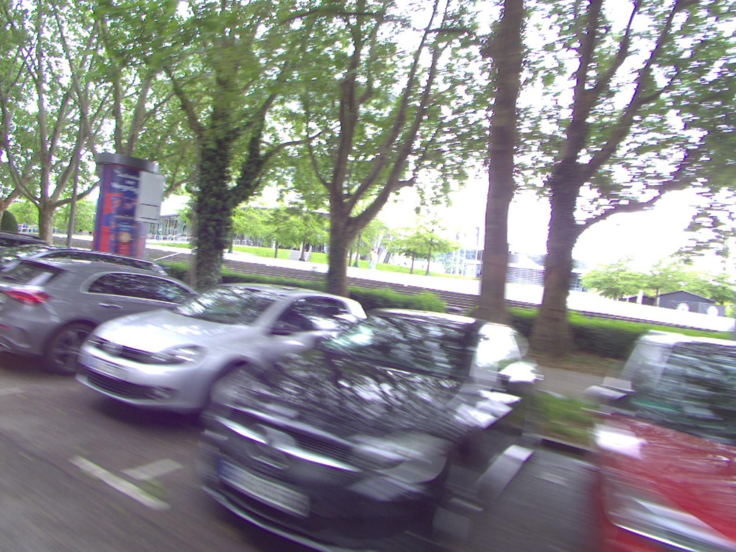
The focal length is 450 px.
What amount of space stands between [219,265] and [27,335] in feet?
49.3

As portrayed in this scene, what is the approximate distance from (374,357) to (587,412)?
411 cm

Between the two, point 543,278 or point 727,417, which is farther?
point 543,278

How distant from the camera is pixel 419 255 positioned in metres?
54.6

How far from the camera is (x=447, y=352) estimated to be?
513 cm

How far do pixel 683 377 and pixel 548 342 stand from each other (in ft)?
32.0

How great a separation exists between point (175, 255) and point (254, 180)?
20648 millimetres

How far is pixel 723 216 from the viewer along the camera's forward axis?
611 inches

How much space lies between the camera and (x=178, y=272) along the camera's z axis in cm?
2223

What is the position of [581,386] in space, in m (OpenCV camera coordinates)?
(4.49, 2.25, 9.78)

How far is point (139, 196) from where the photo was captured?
36.7 ft

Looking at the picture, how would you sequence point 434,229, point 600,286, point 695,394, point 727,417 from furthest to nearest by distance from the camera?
point 600,286 → point 434,229 → point 727,417 → point 695,394

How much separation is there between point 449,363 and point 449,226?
40.8m

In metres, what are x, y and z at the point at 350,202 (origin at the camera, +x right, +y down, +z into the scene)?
(-0.63, -2.52, 16.26)

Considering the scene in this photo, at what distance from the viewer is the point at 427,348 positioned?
5.17m

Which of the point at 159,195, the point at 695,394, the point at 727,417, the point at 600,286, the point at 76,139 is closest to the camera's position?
the point at 695,394

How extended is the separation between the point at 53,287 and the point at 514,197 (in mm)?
6246

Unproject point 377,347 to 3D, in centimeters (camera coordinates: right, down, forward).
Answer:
(10, 73, 484)

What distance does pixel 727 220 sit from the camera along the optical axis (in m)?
15.6

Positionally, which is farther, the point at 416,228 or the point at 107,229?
the point at 416,228

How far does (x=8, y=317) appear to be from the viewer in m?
5.12

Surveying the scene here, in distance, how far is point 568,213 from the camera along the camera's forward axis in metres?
12.8
